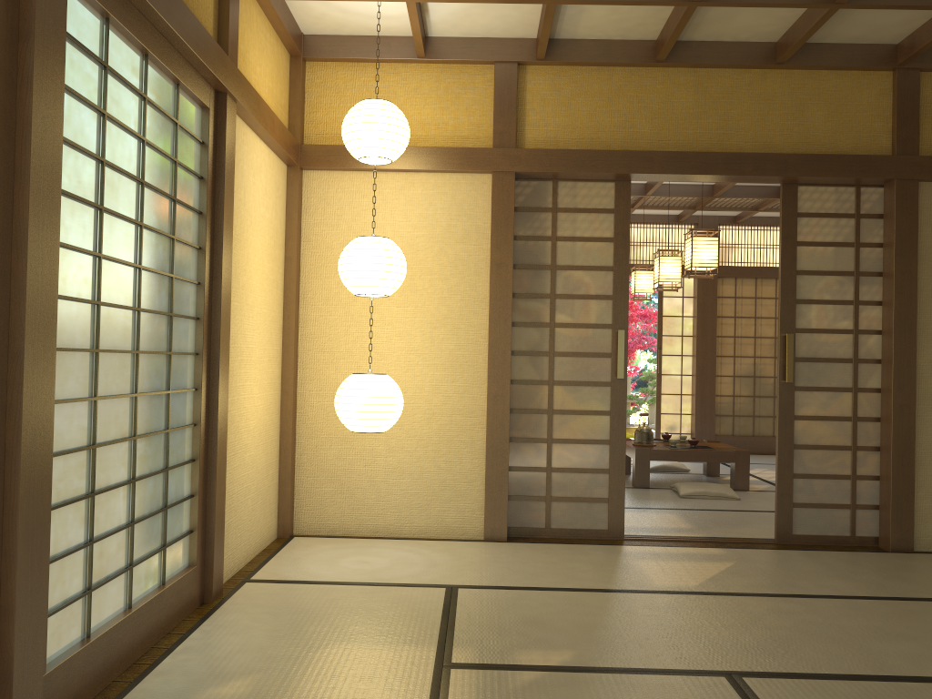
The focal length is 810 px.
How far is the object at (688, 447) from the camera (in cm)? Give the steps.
Edges: (664, 446), (711, 446)
True span ≈ 42.4 cm
Span in pixels = 711 − 664 = 47 px
Distance from the camera = focal length × true span / span in pixels = 810 × 42.4 / 47 = 730.7 cm
